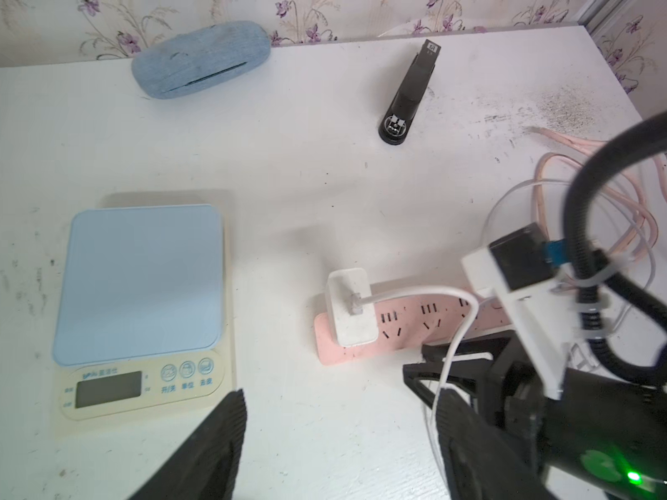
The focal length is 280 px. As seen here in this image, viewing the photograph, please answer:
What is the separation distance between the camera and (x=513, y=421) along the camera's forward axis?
0.150 metres

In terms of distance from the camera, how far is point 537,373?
166 mm

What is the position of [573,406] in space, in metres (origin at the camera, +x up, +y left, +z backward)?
(-0.083, -0.136, -0.154)

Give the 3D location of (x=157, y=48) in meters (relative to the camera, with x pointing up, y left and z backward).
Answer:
(0.212, 0.196, -0.319)

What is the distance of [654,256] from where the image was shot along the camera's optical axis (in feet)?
1.169

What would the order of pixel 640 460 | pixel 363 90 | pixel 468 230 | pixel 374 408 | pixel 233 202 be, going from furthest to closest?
pixel 363 90, pixel 468 230, pixel 233 202, pixel 374 408, pixel 640 460

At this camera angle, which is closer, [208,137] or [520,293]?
[520,293]

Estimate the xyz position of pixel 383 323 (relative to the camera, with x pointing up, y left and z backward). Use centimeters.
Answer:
(-6.5, -4.8, -26.7)

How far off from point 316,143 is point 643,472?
13.92 inches

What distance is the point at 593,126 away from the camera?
0.417 metres

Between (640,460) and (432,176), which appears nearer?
(640,460)

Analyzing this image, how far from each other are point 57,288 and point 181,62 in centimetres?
24.7

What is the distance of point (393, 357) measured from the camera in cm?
28.6

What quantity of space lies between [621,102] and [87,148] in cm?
75.9

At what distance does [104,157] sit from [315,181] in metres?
0.227

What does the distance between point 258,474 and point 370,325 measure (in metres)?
0.163

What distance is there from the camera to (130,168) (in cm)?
31.0

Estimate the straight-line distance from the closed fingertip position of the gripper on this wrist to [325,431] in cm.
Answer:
19.8

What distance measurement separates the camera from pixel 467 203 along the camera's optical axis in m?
0.349

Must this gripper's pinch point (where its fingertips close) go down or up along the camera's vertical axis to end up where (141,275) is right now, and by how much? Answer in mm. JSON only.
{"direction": "up", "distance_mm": 29}

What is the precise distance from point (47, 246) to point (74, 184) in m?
0.063

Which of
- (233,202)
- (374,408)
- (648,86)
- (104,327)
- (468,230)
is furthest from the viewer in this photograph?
(648,86)

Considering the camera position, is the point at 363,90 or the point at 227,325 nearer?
the point at 227,325

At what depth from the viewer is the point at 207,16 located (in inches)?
14.09

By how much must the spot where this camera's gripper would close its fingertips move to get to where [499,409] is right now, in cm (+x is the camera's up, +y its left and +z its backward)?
(-4.0, -9.6, -7.0)

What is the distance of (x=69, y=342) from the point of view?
23.0cm

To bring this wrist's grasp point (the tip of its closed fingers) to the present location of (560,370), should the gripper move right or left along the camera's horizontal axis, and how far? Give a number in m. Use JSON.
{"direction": "right", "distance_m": 0.125}
